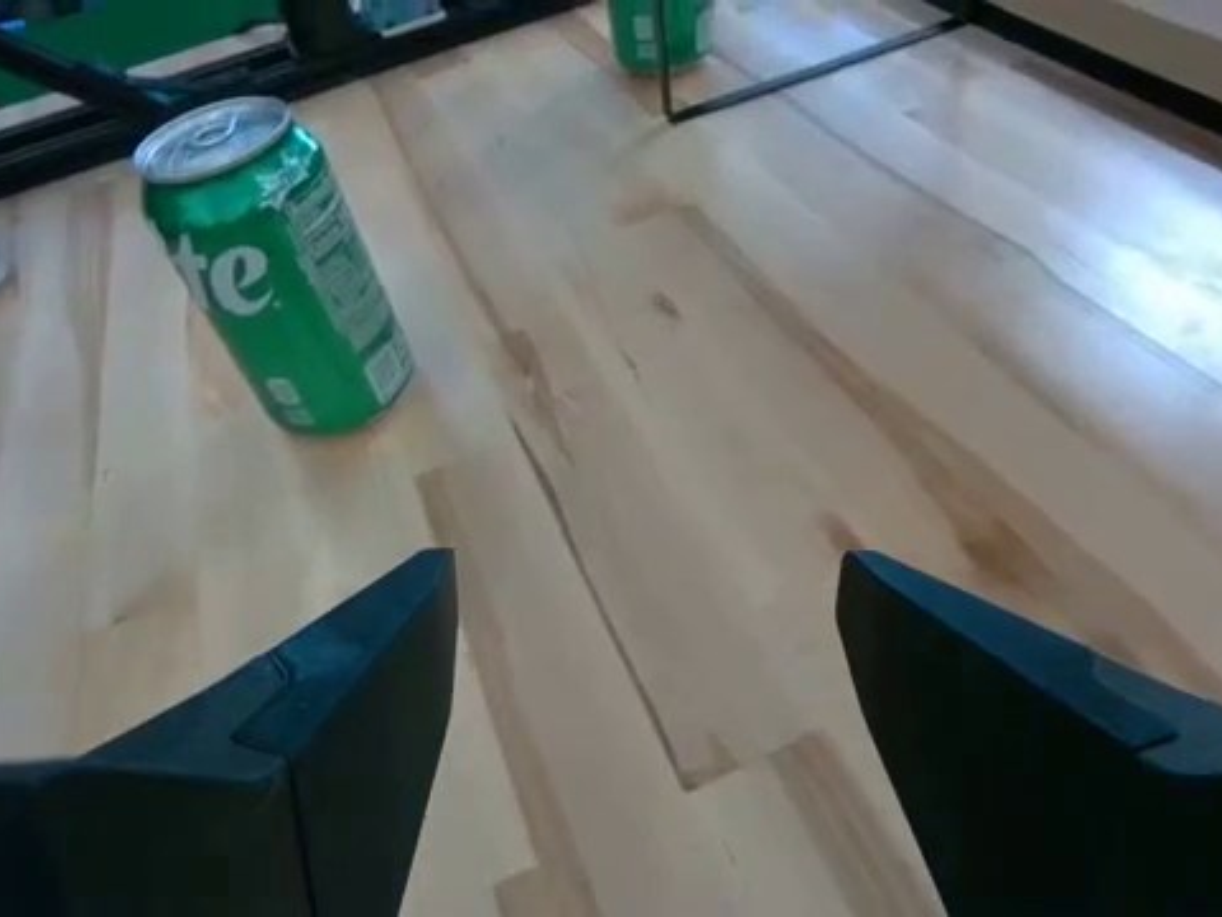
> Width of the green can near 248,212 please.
I'd say 6.0 cm.
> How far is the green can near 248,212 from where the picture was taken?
That's 26.8 cm.
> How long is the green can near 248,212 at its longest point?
I'd guess 12.6 cm.
